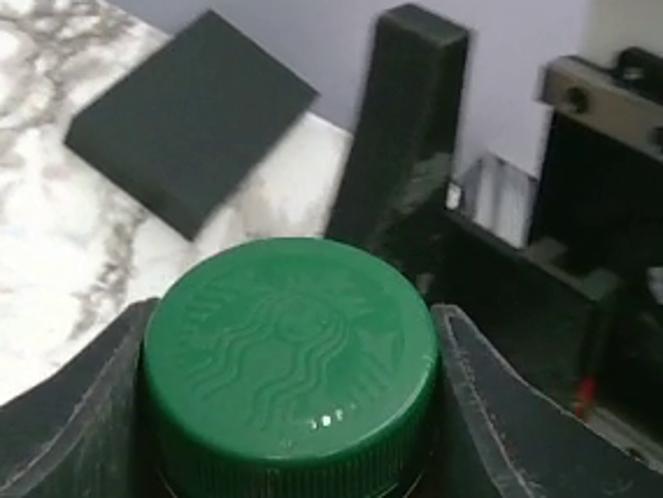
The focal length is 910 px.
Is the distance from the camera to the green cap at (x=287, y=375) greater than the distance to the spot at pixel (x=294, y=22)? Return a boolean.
False
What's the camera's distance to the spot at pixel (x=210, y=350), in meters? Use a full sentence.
The estimated depth of the spot at pixel (x=210, y=350) from the camera is 0.121 m.
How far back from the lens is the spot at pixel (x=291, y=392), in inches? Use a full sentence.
Looking through the camera, the spot at pixel (x=291, y=392) is about 4.6 in away.
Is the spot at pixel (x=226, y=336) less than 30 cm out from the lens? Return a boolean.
True
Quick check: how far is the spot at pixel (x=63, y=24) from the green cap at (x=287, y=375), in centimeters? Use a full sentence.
The distance separating the spot at pixel (x=63, y=24) and the green cap at (x=287, y=375) is roughly 54.1 cm.
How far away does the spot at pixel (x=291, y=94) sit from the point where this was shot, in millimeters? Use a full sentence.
The z-distance from the camera to the spot at pixel (x=291, y=94) is 631 mm.
